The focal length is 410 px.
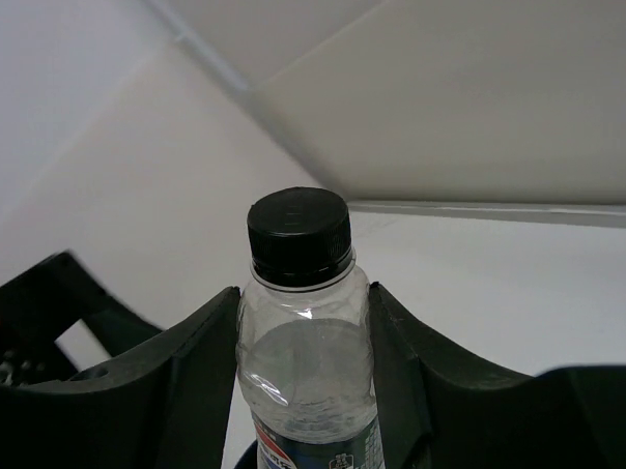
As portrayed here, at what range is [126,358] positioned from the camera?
0.085 meters

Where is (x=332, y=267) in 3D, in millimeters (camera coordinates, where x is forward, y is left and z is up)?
(116, -5, -9)

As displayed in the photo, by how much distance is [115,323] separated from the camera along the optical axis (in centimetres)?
29.0

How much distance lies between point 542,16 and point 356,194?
619mm

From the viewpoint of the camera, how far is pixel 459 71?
0.563 metres

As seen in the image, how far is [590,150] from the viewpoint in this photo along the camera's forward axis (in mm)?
555

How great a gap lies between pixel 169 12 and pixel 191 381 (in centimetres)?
92.8

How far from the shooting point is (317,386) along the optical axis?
122mm

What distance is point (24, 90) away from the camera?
2.356 feet

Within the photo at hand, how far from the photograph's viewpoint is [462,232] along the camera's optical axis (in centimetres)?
74.2

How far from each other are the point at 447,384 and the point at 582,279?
61.1cm

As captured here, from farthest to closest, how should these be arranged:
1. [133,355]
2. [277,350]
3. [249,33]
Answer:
[249,33], [277,350], [133,355]

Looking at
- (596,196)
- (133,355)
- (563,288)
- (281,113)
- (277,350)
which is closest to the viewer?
(133,355)

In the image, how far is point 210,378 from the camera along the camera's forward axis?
99 mm

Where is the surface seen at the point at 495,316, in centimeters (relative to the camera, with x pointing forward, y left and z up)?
(60.7, -27.6, -12.3)

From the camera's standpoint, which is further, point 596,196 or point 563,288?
point 596,196

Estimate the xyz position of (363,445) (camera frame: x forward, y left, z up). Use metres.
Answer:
(0.135, -0.017, -0.071)

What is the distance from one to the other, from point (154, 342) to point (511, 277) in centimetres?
63.6

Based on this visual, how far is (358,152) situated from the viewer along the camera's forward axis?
0.868 meters

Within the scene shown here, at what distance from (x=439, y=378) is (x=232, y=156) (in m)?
0.917

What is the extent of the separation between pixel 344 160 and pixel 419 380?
0.878 metres

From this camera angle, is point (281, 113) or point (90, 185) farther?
point (281, 113)

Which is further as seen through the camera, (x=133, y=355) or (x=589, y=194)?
(x=589, y=194)
